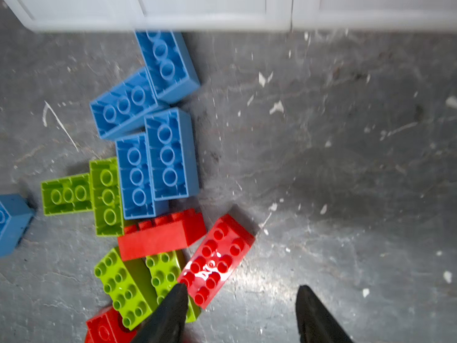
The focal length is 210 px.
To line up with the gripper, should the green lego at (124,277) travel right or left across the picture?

right

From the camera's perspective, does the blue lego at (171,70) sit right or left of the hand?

left

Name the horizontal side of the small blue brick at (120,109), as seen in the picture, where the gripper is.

right

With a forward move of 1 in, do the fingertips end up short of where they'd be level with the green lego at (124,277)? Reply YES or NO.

YES

